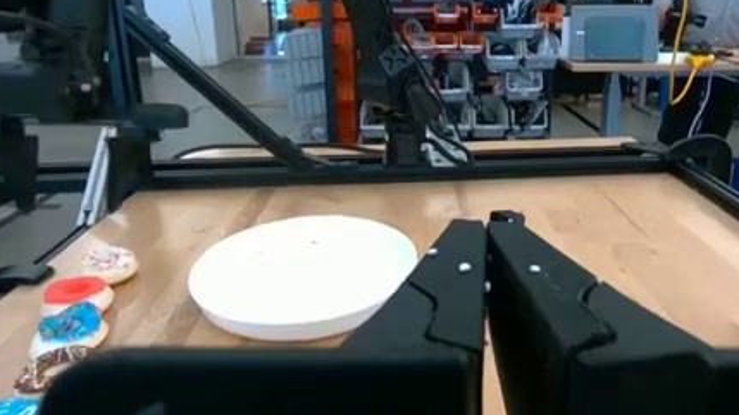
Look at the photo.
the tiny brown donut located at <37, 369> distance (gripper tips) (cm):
39.0
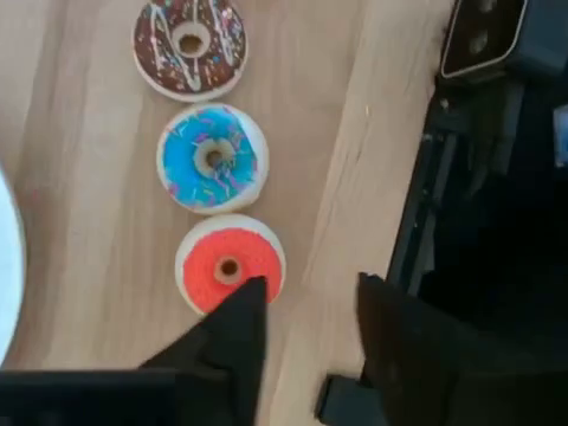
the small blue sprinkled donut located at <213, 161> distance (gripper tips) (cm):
8.2
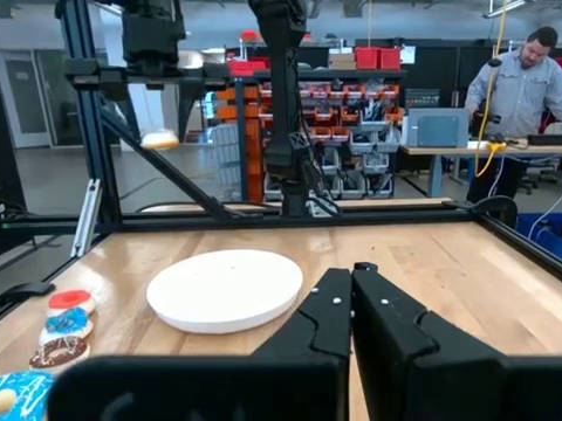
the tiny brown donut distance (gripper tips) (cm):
37.4
